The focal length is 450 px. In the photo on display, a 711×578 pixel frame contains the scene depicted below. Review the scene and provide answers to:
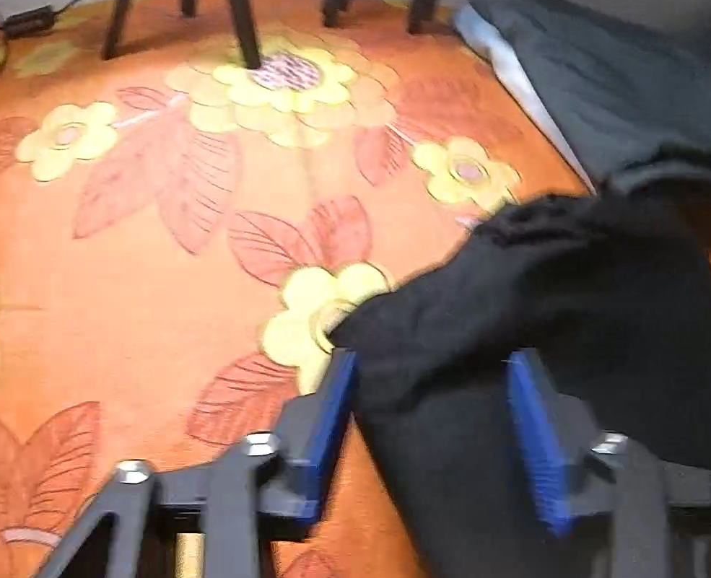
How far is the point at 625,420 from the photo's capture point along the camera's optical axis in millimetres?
138

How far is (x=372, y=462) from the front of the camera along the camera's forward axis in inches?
6.00

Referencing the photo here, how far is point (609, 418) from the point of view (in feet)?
0.453

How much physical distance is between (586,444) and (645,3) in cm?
65.9

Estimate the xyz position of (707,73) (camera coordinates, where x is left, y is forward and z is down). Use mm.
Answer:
(-325, 282, -200)

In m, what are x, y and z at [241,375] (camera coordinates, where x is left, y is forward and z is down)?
(0.044, 0.165, 0.033)

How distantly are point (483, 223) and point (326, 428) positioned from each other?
114 mm

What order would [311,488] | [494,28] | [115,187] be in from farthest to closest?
1. [494,28]
2. [115,187]
3. [311,488]

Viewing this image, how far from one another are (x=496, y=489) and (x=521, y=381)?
44 millimetres

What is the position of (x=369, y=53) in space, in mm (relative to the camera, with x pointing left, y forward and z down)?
(-5, 323, -189)

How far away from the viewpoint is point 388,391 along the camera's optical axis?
0.140 metres

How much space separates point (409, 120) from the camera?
0.908ft

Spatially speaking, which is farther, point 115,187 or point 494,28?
point 494,28

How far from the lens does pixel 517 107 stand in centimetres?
31.6

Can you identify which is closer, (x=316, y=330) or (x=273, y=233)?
(x=316, y=330)

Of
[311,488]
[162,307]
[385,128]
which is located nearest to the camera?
[311,488]

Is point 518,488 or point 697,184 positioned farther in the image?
point 697,184

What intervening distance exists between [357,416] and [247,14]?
0.856 ft

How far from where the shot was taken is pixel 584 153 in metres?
0.242

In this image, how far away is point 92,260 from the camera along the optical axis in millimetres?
180

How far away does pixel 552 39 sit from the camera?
0.288 m

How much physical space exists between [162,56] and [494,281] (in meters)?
0.286

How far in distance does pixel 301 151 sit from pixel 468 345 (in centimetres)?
15.2
